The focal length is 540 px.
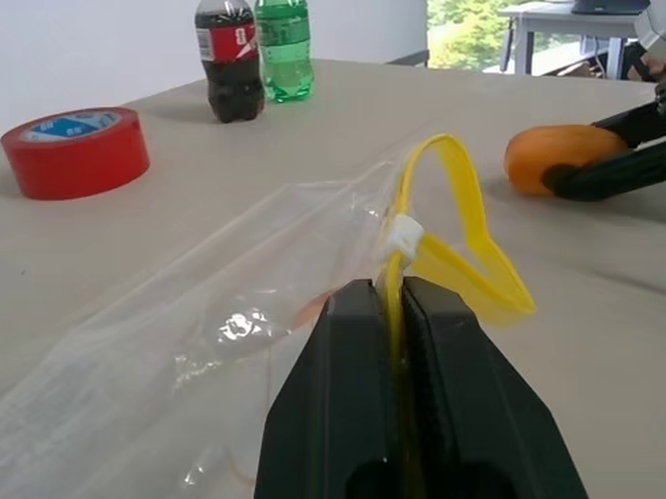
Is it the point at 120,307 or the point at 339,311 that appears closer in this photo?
the point at 339,311

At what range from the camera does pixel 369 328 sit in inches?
2.91

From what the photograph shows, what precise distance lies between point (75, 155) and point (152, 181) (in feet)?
0.202

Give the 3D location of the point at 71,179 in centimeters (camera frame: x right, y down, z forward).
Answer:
(-20.7, -5.5, 42.5)

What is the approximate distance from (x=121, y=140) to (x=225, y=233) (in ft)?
0.558

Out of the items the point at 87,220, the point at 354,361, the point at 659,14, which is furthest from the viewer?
the point at 87,220

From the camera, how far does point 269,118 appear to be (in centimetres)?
57.8

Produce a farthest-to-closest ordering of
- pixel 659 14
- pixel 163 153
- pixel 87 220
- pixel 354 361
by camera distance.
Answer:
pixel 163 153 > pixel 87 220 > pixel 659 14 > pixel 354 361

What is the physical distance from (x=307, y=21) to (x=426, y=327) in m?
0.567

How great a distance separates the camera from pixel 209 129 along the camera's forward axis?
0.565m

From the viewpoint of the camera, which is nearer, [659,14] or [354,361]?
[354,361]

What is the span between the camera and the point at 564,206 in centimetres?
32.6

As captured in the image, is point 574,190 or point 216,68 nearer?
point 574,190

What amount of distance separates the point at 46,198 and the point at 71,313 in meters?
0.194

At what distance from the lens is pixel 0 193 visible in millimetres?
465

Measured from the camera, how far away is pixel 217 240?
1.074 ft

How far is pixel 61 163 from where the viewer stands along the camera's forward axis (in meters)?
0.417

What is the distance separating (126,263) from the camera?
1.061 ft

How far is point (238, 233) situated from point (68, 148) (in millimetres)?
181

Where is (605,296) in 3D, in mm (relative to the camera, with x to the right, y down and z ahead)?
(127, 22, 248)

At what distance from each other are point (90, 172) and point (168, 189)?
0.208ft

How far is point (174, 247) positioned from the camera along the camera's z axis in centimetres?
33.4

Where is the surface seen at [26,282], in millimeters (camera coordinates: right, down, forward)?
(-183, 20, 320)
